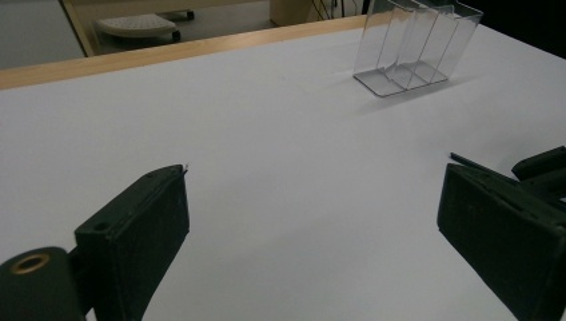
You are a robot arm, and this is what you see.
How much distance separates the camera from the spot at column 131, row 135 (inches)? approx. 10.9 inches
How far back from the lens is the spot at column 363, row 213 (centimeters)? approx. 23.0 centimeters
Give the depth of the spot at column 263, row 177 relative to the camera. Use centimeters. approx. 25.0 centimeters
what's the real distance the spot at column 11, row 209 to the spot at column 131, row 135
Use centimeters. approx. 10.4 centimeters
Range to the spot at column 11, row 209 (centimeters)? approx. 21.3 centimeters
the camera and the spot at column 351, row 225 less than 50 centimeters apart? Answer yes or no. yes
